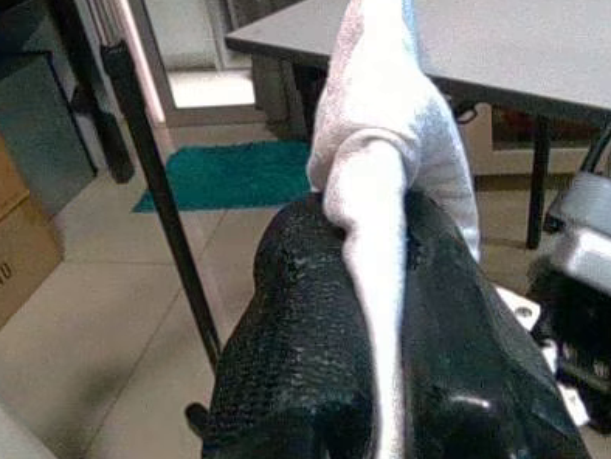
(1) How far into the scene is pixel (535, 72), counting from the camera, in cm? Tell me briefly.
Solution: 51.0 cm.
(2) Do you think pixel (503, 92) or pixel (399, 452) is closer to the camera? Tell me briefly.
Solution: Pixel (399, 452), I think.
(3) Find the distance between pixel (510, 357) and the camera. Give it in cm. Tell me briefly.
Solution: It's roughly 6.2 cm from the lens.
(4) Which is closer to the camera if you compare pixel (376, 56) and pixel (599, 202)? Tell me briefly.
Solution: Pretty sure it's pixel (376, 56).
